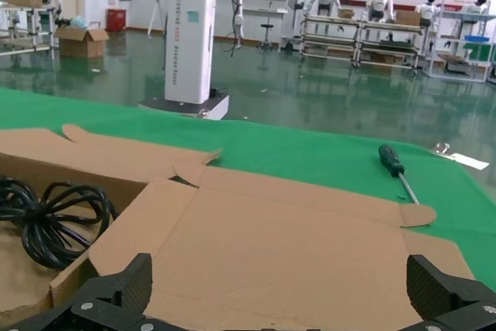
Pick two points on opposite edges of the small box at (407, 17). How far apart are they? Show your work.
Real size ≈ 37.1 cm
Edges: (397, 17), (420, 19)
Size in pixels = sqrt((420 - 397)^2 + (19 - 17)^2) = 23 px
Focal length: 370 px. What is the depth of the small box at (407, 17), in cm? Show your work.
Depth = focal length * real size / size in pixels = 370 * 37.1 / 23 = 596.8 cm
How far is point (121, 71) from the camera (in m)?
4.489
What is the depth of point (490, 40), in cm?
564.0
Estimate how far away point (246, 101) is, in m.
3.804
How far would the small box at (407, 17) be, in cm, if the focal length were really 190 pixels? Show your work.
Depth = focal length * real size / size in pixels = 190 * 37.1 / 23 = 306.5 cm
